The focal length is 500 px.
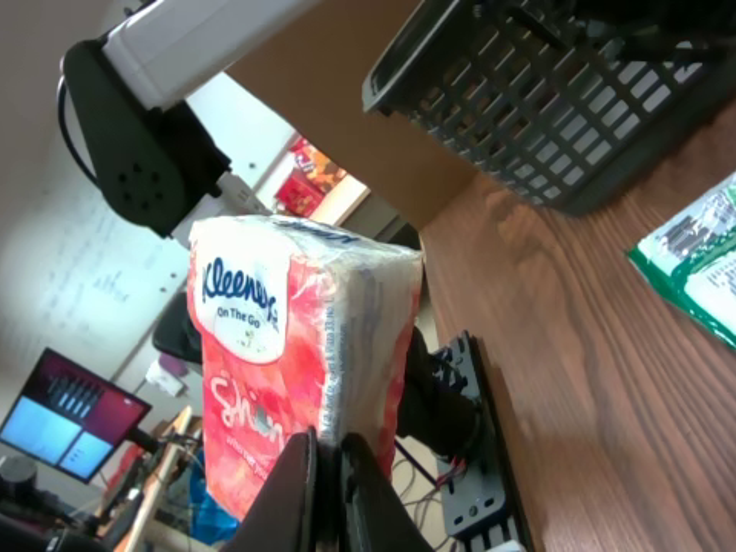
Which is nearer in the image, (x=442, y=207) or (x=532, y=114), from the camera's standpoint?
(x=532, y=114)

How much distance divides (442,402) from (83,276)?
3143mm

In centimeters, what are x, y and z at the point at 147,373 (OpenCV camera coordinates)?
(-153.0, 67.7, 333.8)

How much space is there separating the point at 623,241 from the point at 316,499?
52.5 centimetres

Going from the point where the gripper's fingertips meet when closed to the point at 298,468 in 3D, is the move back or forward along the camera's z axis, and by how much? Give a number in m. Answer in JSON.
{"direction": "back", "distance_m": 0.018}

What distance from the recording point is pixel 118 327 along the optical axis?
3.171 meters

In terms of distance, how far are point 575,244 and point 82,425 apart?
1.557m

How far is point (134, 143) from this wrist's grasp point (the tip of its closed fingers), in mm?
302

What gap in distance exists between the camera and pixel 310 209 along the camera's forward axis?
2.636 m

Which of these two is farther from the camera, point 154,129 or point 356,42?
point 356,42

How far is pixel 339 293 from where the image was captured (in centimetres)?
8.7

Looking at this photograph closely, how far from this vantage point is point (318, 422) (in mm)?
90

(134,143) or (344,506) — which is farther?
(134,143)

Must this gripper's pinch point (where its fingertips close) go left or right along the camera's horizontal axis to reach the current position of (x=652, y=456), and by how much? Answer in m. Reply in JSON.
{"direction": "right", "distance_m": 0.212}

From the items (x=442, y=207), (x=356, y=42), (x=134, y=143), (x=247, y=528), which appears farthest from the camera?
(x=442, y=207)

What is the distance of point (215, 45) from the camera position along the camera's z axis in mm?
317

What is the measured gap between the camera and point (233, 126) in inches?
98.91

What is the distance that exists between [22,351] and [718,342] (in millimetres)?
3916

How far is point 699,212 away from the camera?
0.440 meters

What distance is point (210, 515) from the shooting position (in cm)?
246.9

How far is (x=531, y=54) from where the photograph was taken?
19.44 inches

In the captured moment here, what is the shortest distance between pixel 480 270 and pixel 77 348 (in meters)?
3.351

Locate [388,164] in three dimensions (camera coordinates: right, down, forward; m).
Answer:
(0.037, -0.207, 0.931)

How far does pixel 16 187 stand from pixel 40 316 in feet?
2.972

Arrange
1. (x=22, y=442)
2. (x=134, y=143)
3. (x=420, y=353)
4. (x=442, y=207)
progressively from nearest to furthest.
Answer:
1. (x=134, y=143)
2. (x=420, y=353)
3. (x=442, y=207)
4. (x=22, y=442)

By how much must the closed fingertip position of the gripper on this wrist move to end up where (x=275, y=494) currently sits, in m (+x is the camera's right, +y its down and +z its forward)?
(-0.005, -0.004, -0.027)

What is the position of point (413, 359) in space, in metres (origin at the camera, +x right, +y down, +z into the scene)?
(0.037, 0.071, 0.425)
